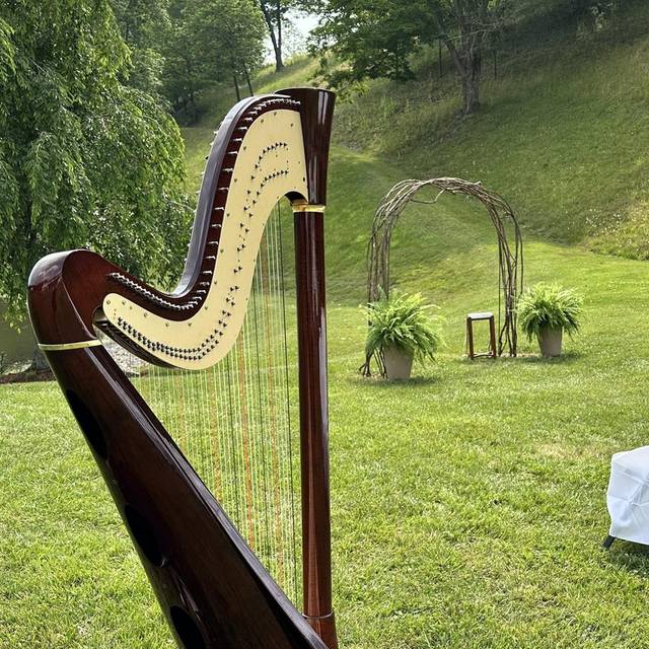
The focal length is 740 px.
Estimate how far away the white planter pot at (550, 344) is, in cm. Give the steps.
Endpoints: (549, 327), (549, 358)
Physical span ≈ 38.3 cm
Span in pixels = 358 - 327 = 31 px
Depth = focal length · physical span / span in pixels = 740 · 38.3 / 31 = 914.3 cm
